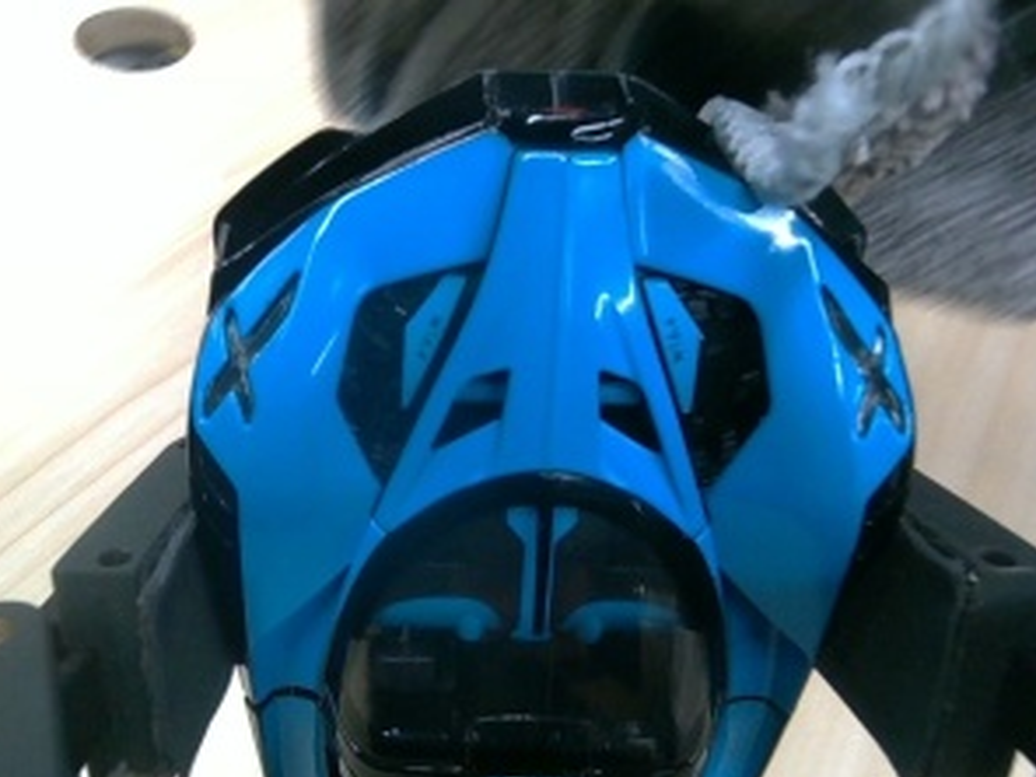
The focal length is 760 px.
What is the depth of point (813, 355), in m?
0.065
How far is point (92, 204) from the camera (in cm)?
27.5
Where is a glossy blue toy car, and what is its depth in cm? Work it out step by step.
Pixel: (554, 393)
Edge pixels: (194, 456), (908, 456)
Size in the image = 908 − 194 = 714 px
Real size ≈ 6.6 cm
Distance from the camera = focal length × real size ÷ size in the image = 760 × 6.6 ÷ 714 = 7.0 cm
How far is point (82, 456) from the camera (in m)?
0.222
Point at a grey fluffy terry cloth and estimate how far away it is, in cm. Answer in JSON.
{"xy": [974, 211], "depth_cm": 12.4}
